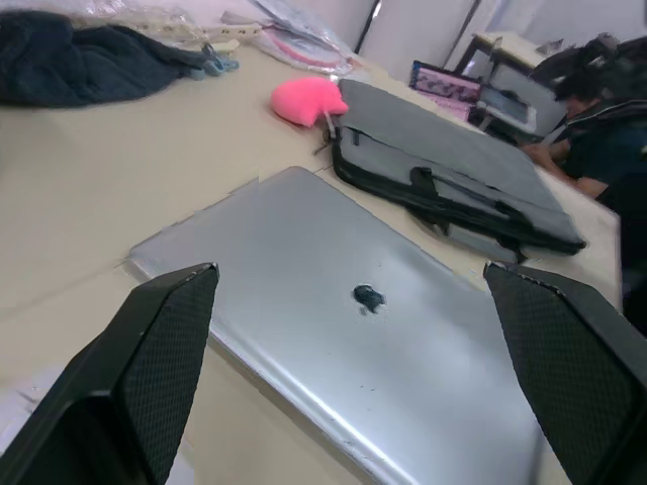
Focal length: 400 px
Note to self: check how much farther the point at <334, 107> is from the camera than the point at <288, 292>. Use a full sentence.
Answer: The distance from the camera to the point at <334, 107> exceeds that to the point at <288, 292> by 24.0 centimeters.
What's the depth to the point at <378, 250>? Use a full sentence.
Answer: In camera coordinates, the point at <378, 250> has a depth of 38.1 centimeters.
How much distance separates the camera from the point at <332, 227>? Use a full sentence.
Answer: From where the picture was taken, the point at <332, 227> is about 38.6 centimeters away.
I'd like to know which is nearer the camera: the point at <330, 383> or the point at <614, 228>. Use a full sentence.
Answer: Comparing the point at <330, 383> and the point at <614, 228>, the smaller distance from the camera belongs to the point at <330, 383>.
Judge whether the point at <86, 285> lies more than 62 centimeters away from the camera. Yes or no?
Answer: no
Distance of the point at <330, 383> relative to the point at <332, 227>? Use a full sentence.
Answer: The 3D distance between the point at <332, 227> and the point at <330, 383> comes to 16.2 centimeters.
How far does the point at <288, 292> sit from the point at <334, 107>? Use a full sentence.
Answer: A straight line from the point at <334, 107> to the point at <288, 292> would be 33.4 centimeters long.
